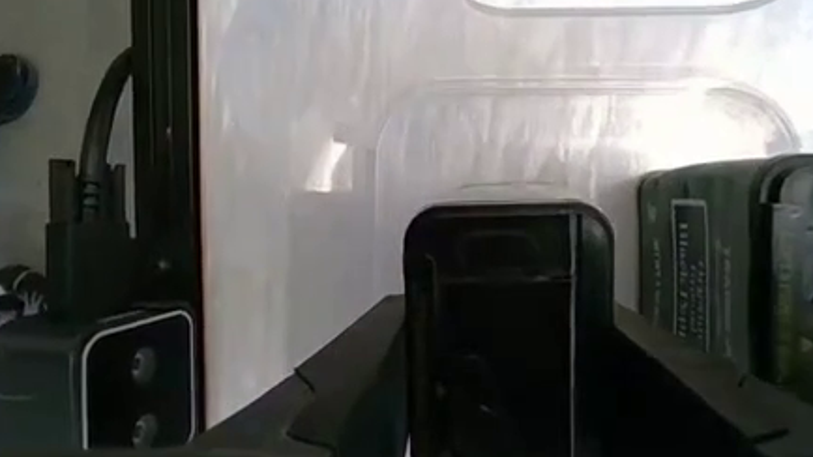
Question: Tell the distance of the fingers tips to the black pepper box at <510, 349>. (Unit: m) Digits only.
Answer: 0.021

